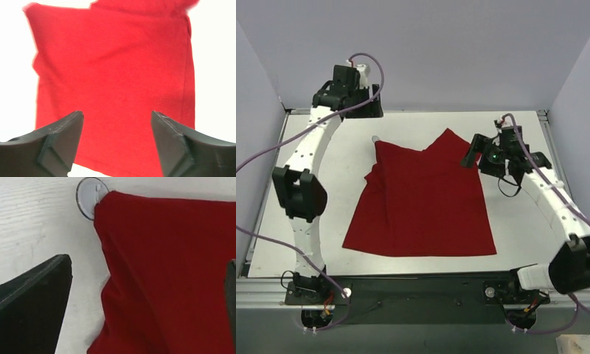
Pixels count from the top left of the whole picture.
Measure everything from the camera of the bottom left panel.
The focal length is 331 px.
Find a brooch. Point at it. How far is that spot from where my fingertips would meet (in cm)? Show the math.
Where the fingertips would meet: at (146, 265), depth ≈ 14.9 cm
Brooch: at (90, 198), depth ≈ 35.2 cm
Forward = object depth - fingertip depth = 35.2 - 14.9 = 20.3 cm
Right of the fingertips ≈ -6.6 cm
Down from the fingertips ≈ -4.8 cm
Distance = sqrt(forward^2 + right^2 + down^2) = sqrt(20.3^2 + (-6.6)^2 + (-4.8)^2) = 21.9 cm
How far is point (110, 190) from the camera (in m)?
0.356
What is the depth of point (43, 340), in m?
0.117
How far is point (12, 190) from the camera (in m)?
0.334
